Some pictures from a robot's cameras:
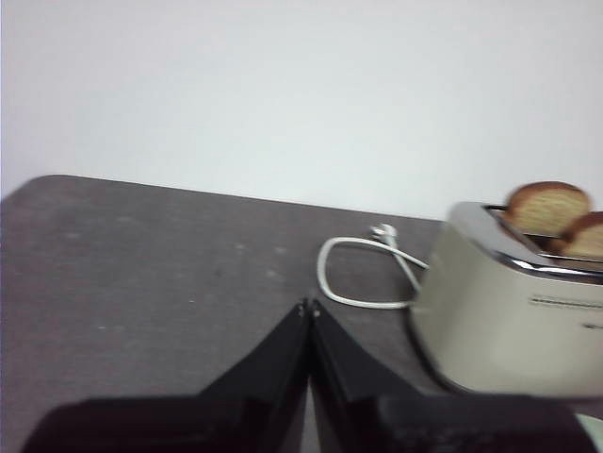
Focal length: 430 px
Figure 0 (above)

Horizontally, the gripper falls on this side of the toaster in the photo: left
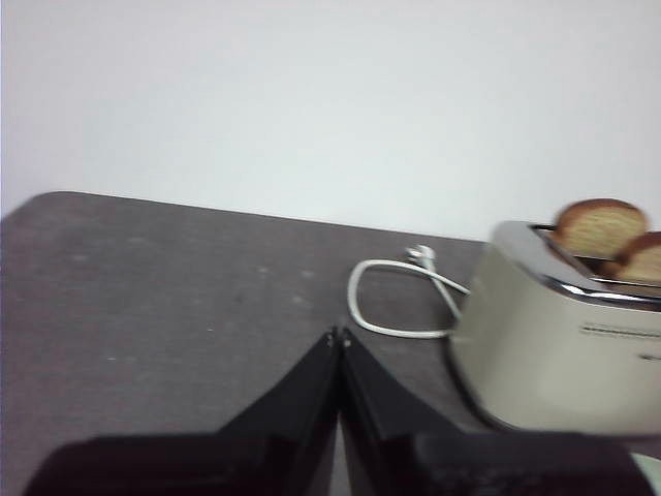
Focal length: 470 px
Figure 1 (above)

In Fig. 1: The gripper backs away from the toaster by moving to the left.
